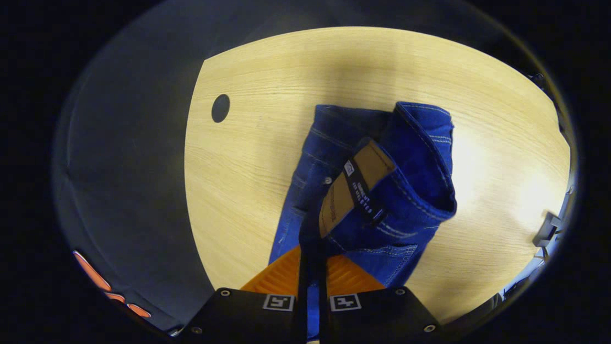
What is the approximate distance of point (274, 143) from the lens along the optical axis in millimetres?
211

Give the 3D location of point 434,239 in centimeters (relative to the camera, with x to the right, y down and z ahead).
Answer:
(13.0, 7.7, 13.0)

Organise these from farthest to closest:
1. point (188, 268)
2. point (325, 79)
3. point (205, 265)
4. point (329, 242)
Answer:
point (205, 265), point (188, 268), point (325, 79), point (329, 242)

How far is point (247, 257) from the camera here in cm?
27.7

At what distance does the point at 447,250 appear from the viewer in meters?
0.121

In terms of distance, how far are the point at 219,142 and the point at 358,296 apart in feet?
0.975

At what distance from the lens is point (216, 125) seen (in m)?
0.270

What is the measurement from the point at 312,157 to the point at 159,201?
33.7 cm

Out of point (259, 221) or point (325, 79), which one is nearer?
point (325, 79)

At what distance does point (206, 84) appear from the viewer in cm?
28.3

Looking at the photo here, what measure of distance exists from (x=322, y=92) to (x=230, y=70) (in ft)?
0.657

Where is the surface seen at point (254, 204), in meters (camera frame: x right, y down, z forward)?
(-0.074, 0.053, 0.243)

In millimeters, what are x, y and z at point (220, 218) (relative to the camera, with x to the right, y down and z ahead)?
(-162, 100, 298)

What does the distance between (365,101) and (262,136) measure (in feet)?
0.440

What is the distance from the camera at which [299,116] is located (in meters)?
0.189

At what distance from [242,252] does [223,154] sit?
0.202 meters

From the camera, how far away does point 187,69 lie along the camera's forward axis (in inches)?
9.60

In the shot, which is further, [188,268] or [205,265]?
[205,265]

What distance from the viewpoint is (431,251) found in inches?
5.18

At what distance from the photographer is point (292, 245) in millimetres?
209

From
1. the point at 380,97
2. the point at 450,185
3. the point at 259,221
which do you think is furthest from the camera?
the point at 259,221

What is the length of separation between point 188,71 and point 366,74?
1.151 ft

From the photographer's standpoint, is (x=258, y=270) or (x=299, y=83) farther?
(x=258, y=270)
